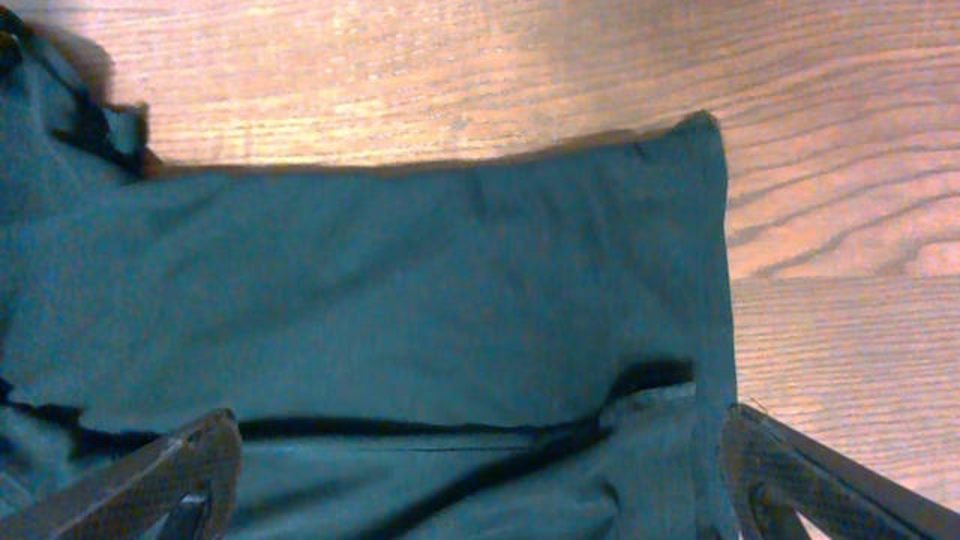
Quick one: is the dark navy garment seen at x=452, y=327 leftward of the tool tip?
yes
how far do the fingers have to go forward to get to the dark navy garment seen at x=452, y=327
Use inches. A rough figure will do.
8in
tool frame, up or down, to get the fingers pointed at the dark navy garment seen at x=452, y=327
down
